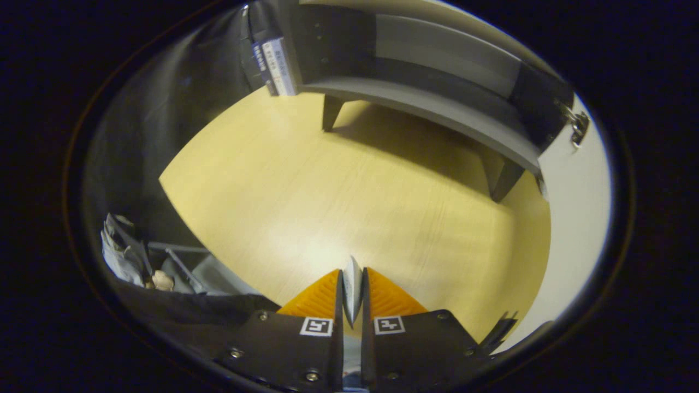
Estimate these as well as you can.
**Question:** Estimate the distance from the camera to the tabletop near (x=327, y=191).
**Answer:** 0.261 meters

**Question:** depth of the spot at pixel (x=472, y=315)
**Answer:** 0.155 meters

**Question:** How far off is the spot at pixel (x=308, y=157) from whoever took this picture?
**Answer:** 0.296 meters

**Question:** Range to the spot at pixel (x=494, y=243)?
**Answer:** 0.201 meters

